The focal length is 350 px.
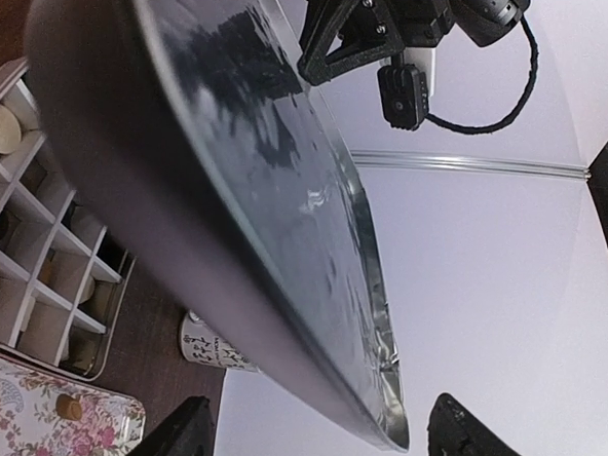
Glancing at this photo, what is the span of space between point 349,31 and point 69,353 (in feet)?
1.08

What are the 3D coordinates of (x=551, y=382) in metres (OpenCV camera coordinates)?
(0.530, 0.335, 0.569)

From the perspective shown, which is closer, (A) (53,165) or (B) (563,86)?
(A) (53,165)

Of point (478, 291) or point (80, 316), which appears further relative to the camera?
point (478, 291)

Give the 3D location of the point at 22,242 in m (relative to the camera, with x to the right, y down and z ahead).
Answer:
(-0.193, 0.010, 0.184)

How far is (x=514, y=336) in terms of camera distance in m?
0.64

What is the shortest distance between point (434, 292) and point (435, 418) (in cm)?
67.5

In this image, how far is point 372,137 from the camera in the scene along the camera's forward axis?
2.767ft

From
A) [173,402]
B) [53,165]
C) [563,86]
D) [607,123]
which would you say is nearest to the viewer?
[53,165]

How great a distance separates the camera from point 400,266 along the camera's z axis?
74.8cm

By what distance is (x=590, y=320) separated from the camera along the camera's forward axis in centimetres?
61.5

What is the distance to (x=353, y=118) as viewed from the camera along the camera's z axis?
79.7 cm

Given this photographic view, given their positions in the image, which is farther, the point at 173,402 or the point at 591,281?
the point at 591,281

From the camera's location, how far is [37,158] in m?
0.21

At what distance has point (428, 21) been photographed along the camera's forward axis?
0.18m

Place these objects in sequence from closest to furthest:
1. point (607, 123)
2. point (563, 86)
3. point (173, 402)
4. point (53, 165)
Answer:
point (53, 165) → point (173, 402) → point (563, 86) → point (607, 123)

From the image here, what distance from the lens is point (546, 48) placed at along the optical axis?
1.703 feet

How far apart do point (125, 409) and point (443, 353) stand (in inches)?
23.01

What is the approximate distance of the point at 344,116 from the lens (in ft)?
2.61

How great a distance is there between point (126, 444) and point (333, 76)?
0.41 metres

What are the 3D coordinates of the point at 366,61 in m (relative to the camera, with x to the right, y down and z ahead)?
(0.040, -0.110, 0.209)

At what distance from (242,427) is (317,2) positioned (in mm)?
689

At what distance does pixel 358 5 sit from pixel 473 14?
11.7cm
